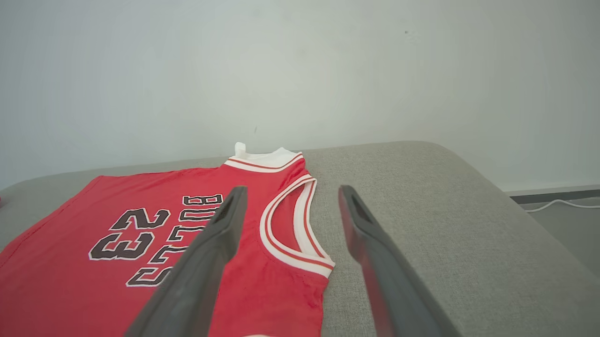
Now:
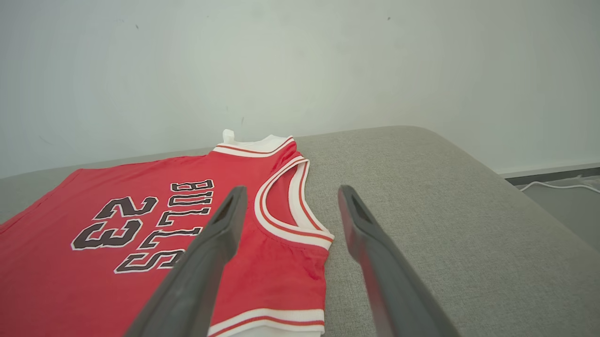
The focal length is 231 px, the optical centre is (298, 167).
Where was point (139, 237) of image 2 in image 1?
[150, 250]
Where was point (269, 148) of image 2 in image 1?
[278, 163]
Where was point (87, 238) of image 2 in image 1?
[103, 249]
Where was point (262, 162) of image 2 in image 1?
[270, 178]
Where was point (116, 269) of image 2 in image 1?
[128, 282]
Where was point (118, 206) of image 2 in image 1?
[133, 217]
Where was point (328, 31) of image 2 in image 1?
[342, 45]
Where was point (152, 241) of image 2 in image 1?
[161, 256]
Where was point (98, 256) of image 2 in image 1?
[112, 268]
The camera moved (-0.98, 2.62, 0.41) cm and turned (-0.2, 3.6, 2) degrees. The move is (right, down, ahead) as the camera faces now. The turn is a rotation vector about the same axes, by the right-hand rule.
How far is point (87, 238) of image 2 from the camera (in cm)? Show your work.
In image 1: (103, 249)
Lens distortion: too large to triangulate
Depth: about 25.6 cm
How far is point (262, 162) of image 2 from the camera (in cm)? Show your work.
In image 1: (270, 178)
Lens distortion: small
With the camera's turn undone = (270, 178) rotated by (0.2, -3.6, -2) degrees = (256, 179)
Shift in y = 179 - 162 = 17 px
Pixels from centre = 179 - 167 = 12 px
Depth = (focal length * move down - pixels from centre * move ahead) / shift = (231 * 2.62 - 12 * 0.41) / 17 = (605.22 - 4.92) / 17 = 600.3 / 17 = 35.3 cm
